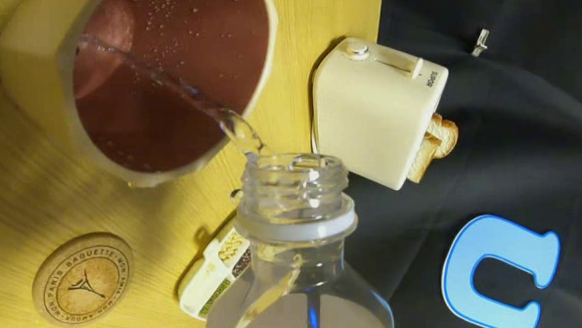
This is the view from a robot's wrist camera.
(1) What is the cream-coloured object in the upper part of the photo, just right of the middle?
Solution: It is a toaster with slices of bread in it.
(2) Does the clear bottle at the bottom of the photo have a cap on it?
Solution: No, the bottle has no cap on it.
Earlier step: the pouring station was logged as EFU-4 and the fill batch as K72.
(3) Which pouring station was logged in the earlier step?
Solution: Station EFU-4
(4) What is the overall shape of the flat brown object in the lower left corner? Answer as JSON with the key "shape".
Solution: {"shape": "round"}
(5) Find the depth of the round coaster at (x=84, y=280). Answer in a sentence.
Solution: From the viewpoint of this photo, the round coaster at (x=84, y=280) is 7.3 in away.
